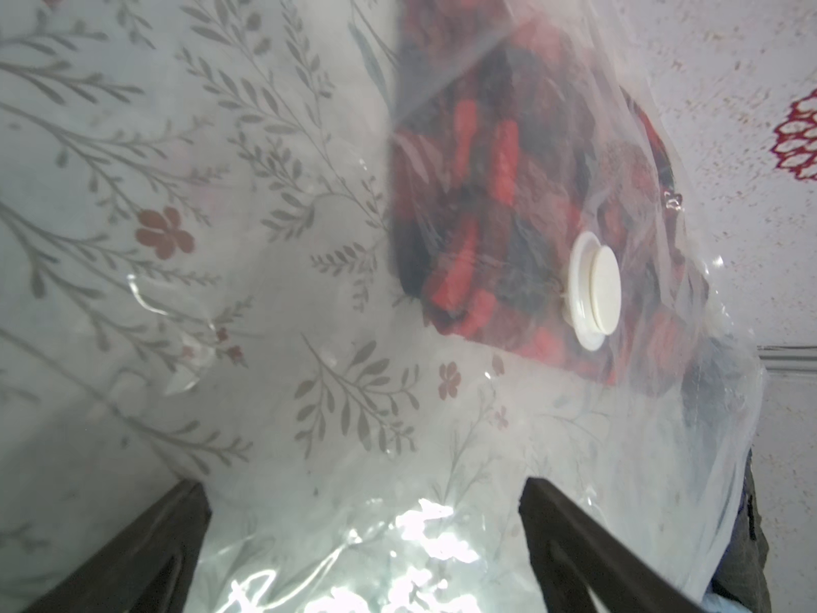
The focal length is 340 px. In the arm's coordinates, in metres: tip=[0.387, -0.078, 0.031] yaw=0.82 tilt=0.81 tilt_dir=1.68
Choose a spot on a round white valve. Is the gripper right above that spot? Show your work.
Round white valve: pixel (591, 311)
Going straight down, the gripper lands at: (330, 470)
Gap right in the image ≈ 0.149 m
Gap up in the image ≈ 0.056 m
Image right, in the arm's axes = (cos(yaw), sin(yaw)) = (cos(0.82), sin(0.82)) = (0.682, 0.731)
Image up, in the arm's axes = (-sin(yaw), cos(yaw)) = (-0.731, 0.682)
Move = gap right * image right + gap up * image up = 0.149 * (0.682, 0.731) + 0.056 * (-0.731, 0.682) = (0.061, 0.147) m
Target = tip + move = (0.387, -0.078) + (0.061, 0.147) = (0.448, 0.069) m
Length of the move = sqrt(0.061^2 + 0.147^2) = 0.159 m
Lined up (within 0.02 m)? 0.159 >= 0.02, so no
